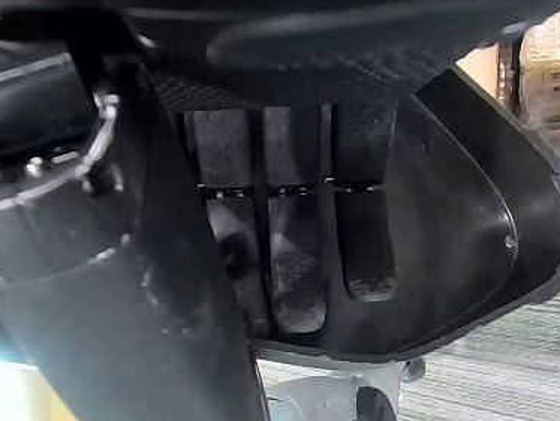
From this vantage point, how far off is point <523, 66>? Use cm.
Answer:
The depth is 35.1 centimeters.
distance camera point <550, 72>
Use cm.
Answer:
34.1 centimeters, roughly.
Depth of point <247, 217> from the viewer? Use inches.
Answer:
Its depth is about 5.0 inches.
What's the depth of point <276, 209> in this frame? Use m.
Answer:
The depth is 0.128 meters.
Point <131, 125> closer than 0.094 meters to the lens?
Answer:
Yep
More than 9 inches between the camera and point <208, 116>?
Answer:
Nope
